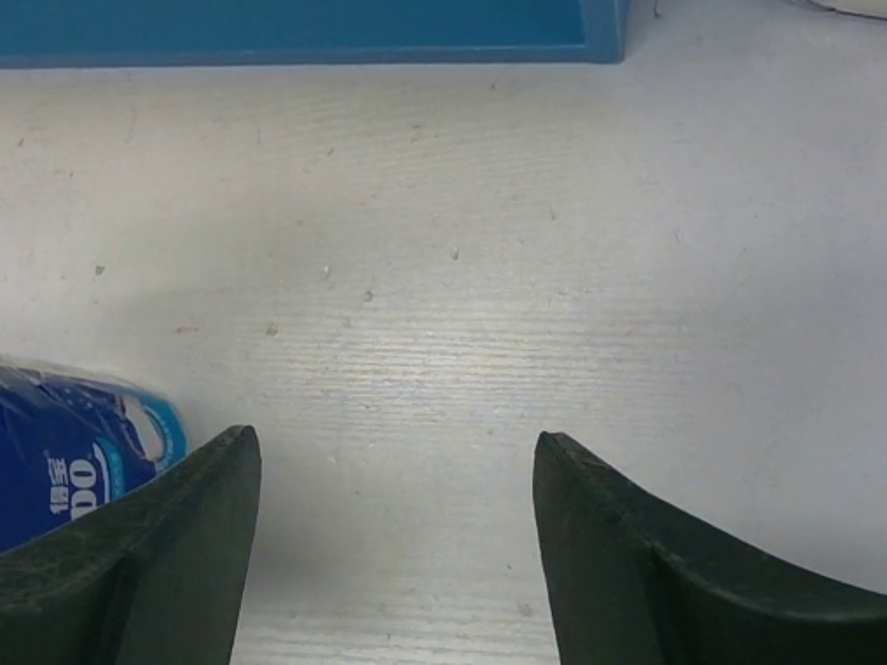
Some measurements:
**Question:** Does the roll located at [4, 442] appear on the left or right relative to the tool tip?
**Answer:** Left

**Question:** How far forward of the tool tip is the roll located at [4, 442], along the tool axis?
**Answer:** 0.039 m

